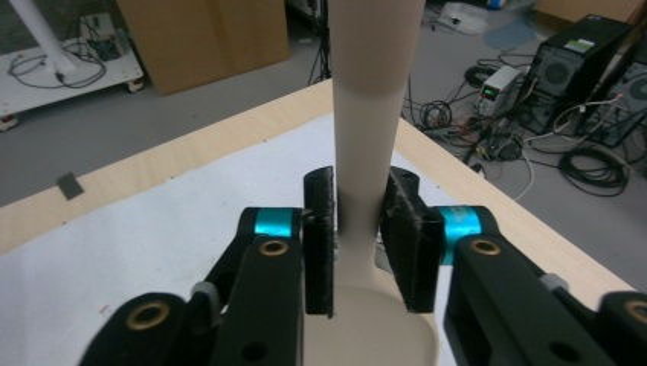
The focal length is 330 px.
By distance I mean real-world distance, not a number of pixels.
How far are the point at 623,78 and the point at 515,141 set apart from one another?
40.0cm

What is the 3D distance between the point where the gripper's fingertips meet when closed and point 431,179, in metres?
0.315

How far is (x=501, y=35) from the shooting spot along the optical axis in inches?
83.16

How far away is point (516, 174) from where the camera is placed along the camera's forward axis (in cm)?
129.0

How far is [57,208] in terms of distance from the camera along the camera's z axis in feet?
1.321

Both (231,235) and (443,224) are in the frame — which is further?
(231,235)

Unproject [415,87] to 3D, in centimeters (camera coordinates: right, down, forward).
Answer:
(49.0, -50.3, 173.6)

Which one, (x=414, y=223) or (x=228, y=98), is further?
(x=228, y=98)

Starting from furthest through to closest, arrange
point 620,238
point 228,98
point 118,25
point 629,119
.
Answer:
point 118,25 > point 228,98 > point 629,119 > point 620,238

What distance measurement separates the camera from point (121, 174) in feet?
1.436

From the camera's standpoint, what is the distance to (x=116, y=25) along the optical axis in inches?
74.82

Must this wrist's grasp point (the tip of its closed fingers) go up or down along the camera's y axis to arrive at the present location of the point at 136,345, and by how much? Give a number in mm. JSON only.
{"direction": "down", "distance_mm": 16}

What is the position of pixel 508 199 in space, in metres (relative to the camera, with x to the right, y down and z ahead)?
(0.218, 0.018, 0.385)

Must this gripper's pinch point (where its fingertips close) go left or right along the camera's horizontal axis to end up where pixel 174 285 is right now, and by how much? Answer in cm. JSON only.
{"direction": "left", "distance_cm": 15.0}

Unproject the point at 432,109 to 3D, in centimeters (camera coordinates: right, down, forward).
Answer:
(52.0, -35.2, 156.2)

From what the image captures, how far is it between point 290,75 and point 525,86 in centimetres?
114.7

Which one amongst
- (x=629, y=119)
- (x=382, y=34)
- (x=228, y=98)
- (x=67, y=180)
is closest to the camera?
(x=382, y=34)

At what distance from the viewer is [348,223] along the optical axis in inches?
3.97

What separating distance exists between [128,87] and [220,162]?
1622 mm

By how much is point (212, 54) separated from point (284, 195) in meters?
1.569

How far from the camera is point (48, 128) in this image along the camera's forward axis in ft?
5.100

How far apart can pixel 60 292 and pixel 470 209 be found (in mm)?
382

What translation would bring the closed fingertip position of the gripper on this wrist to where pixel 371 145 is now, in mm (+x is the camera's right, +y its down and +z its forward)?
(3, -17, -32)

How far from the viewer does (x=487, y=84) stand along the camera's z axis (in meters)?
1.443

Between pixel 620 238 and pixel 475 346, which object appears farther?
pixel 620 238

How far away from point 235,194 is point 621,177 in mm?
1513

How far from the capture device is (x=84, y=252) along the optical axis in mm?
343
